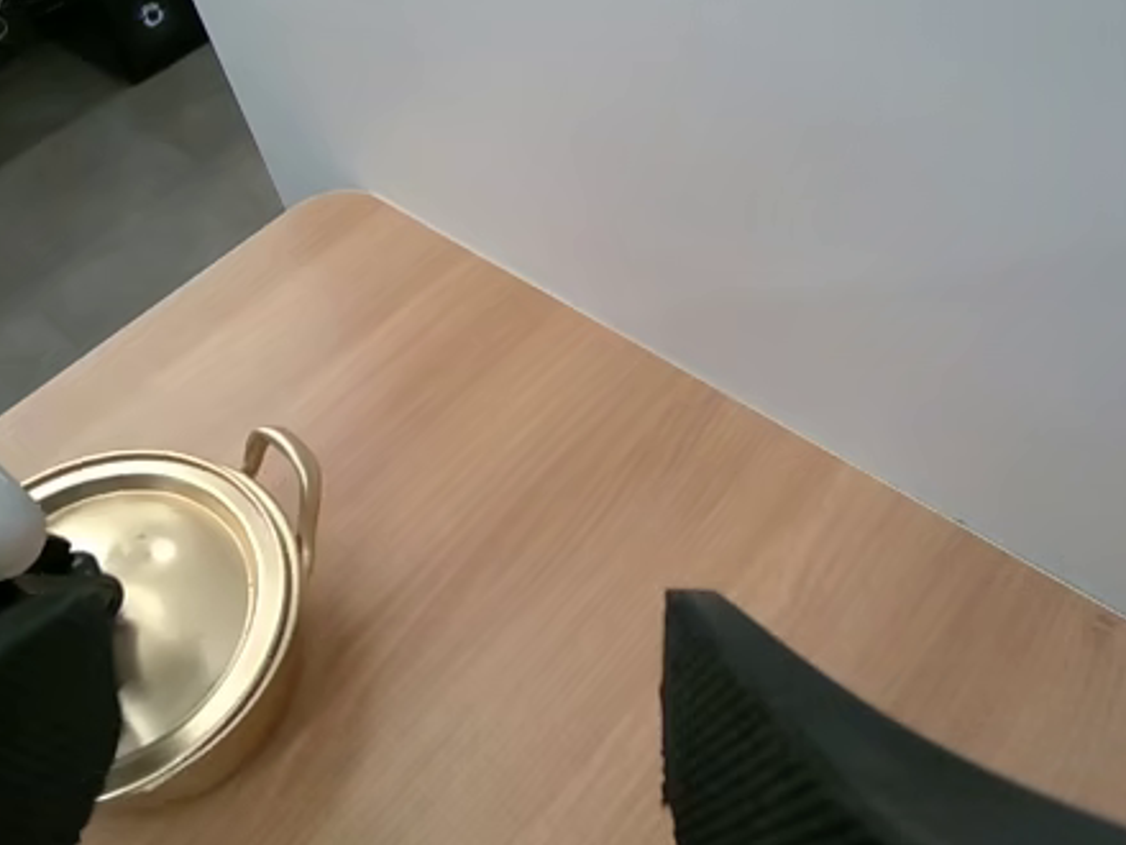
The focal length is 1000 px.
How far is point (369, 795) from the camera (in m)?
0.439
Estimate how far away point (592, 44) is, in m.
0.454
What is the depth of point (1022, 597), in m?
0.455
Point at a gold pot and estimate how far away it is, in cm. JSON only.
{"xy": [198, 541], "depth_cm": 45.5}
